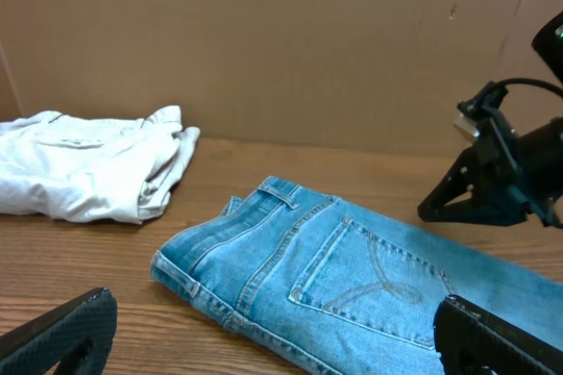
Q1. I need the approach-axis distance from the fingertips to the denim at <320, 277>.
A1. About 16.4 centimeters.

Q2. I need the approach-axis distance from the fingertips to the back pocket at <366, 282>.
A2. About 16.7 centimeters.

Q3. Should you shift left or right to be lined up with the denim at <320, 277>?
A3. Right.

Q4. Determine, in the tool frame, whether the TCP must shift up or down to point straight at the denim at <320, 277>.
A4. Down.

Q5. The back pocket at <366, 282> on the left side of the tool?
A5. No.

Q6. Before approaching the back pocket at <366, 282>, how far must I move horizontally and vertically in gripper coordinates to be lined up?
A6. Right: 8.0 centimeters, down: 13.9 centimeters.

